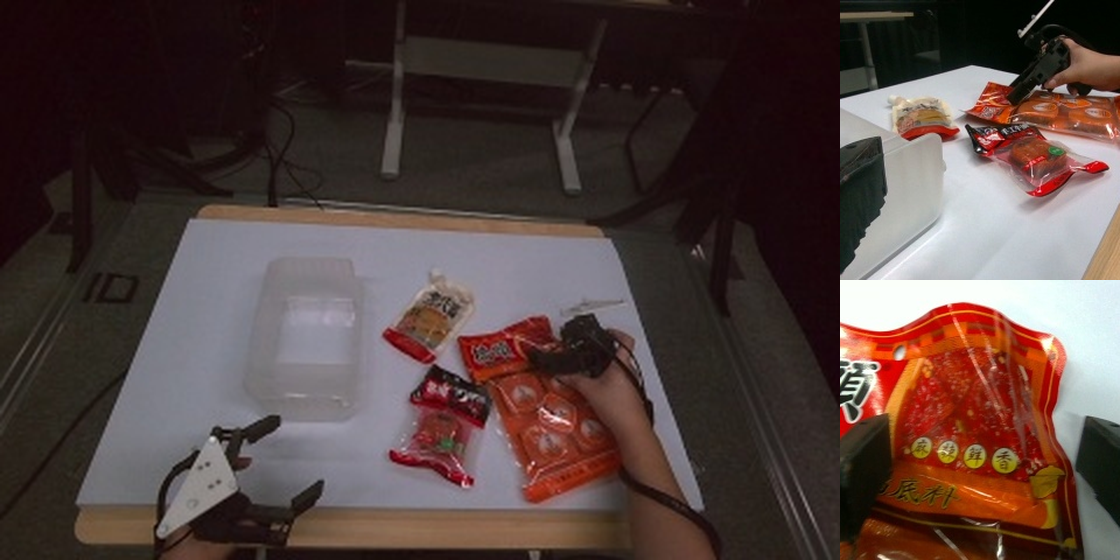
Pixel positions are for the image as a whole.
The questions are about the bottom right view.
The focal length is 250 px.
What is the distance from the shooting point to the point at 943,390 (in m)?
0.094

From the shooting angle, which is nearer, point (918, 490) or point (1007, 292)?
point (918, 490)

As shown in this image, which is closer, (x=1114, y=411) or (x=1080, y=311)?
(x=1114, y=411)

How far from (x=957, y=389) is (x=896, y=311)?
0.072 metres

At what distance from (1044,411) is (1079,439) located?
0.064 feet

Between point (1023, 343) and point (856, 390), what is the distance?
76 millimetres

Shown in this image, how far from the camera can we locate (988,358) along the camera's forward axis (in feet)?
0.320

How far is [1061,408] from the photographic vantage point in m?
0.114

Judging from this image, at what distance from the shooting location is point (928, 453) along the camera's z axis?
0.287ft

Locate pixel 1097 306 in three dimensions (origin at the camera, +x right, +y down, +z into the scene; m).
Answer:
(0.060, -0.059, 0.136)

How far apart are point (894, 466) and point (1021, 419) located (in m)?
0.049

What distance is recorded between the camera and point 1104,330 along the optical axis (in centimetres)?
13.0

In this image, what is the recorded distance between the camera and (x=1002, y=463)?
0.100 metres

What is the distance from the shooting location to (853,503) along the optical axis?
0.064m

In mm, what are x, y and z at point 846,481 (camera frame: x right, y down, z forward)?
(-34, 15, 61)

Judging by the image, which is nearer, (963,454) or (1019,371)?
(963,454)

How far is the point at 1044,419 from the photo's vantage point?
0.110 m

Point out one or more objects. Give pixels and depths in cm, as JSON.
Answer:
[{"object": "small red packet", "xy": [945, 432], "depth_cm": 9.0}]
